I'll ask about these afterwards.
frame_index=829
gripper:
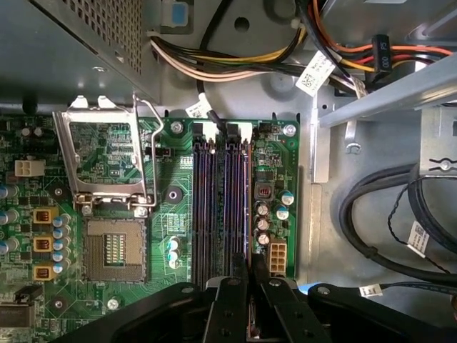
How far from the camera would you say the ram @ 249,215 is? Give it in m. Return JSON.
{"answer_m": 0.170}

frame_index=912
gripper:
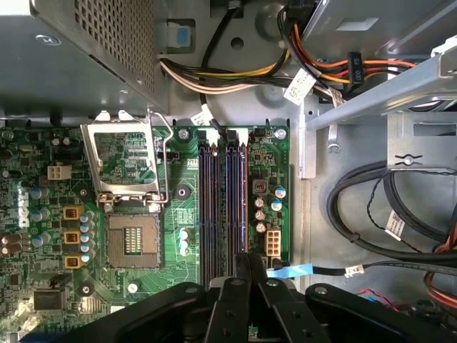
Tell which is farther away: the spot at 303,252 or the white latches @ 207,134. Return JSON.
{"answer": "spot at 303,252"}

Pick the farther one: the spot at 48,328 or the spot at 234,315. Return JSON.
{"answer": "spot at 48,328"}

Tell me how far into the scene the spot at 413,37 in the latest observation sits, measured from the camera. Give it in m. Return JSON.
{"answer_m": 0.169}

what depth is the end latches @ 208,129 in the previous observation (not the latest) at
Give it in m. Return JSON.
{"answer_m": 0.166}

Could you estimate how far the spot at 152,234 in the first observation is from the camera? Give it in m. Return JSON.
{"answer_m": 0.185}

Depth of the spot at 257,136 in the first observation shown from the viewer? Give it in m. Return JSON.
{"answer_m": 0.180}

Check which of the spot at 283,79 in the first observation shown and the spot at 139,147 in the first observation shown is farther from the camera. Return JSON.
{"answer": "spot at 283,79 in the first observation shown"}

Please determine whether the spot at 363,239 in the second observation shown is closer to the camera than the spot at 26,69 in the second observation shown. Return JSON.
{"answer": false}

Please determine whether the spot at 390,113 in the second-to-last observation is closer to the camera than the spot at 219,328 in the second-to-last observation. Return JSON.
{"answer": false}

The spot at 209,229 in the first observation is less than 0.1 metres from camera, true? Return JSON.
{"answer": false}

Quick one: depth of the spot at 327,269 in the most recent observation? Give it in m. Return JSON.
{"answer_m": 0.214}

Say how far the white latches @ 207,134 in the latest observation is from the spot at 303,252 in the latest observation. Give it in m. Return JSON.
{"answer_m": 0.124}

